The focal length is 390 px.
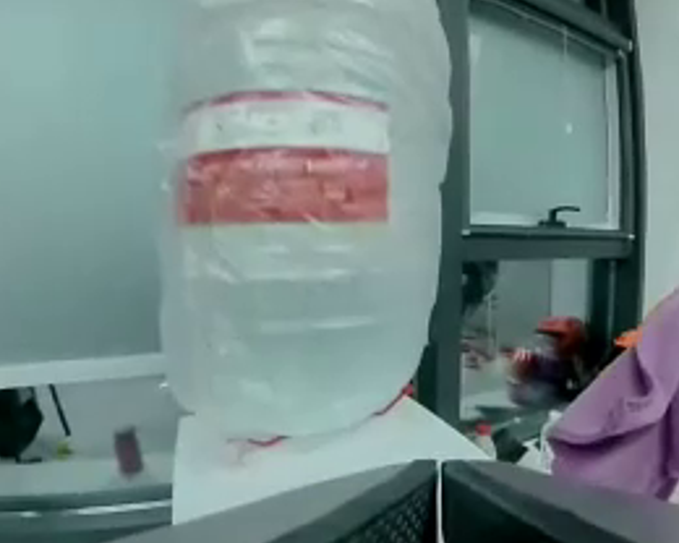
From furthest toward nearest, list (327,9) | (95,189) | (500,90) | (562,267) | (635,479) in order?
(562,267), (500,90), (95,189), (327,9), (635,479)

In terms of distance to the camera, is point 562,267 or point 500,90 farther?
point 562,267

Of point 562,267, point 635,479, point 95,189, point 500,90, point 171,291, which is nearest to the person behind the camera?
point 635,479

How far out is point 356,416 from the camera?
0.341 metres

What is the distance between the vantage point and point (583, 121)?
3.905 ft

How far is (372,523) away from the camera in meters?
0.076

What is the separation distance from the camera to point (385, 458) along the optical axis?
34.9 cm

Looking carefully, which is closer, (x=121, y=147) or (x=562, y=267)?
(x=121, y=147)

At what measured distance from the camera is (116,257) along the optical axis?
0.834 meters

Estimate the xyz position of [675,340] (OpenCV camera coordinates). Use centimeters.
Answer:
(14.6, 3.2, 13.3)

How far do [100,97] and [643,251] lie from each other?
171.1cm

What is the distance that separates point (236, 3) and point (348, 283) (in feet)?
0.741

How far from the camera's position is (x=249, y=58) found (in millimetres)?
272

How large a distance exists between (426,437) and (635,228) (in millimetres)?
1333

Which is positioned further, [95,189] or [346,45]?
[95,189]

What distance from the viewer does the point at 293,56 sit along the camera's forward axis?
27.1 centimetres

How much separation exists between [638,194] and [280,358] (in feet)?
4.885

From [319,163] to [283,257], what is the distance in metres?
0.073

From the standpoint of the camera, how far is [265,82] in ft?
0.901

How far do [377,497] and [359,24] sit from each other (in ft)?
1.000

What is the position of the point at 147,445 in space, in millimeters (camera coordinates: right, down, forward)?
(-500, 432, 950)

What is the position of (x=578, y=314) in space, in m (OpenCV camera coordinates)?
(0.990, 0.186, 1.442)

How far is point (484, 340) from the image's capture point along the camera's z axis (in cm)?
148.3
